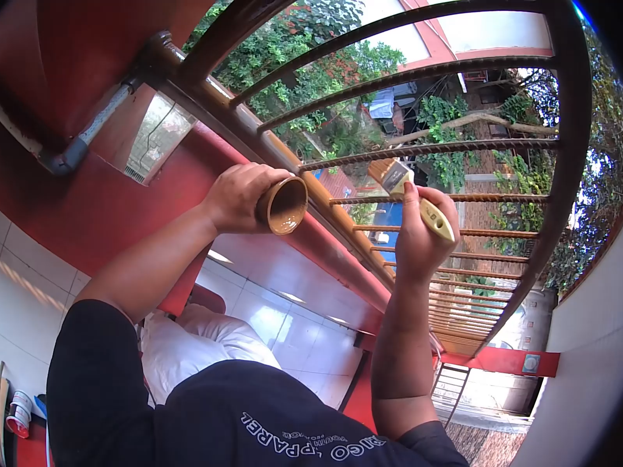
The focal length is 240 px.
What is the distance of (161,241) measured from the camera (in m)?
0.270

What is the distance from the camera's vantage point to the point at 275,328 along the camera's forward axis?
7.218ft

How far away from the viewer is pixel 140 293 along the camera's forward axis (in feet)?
0.741

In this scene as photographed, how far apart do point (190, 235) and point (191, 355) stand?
33.8 cm

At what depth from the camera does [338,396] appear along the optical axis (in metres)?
2.793

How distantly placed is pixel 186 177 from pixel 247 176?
4.54 inches

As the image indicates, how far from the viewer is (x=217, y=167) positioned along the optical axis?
384 millimetres

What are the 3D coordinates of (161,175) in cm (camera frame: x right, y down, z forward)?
(-22.9, -9.2, 31.1)

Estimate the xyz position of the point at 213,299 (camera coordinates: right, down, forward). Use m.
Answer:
(-0.539, 0.371, 1.225)

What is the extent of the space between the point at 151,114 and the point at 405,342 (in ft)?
18.705

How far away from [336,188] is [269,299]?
550.2 cm

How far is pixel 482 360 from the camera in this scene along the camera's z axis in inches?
85.10

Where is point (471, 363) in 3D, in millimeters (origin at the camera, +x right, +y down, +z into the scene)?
(2060, 1589, 2172)

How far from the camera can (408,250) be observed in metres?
0.265

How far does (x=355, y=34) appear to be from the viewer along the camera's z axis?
0.161 metres

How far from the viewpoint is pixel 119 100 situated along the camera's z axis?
208 mm
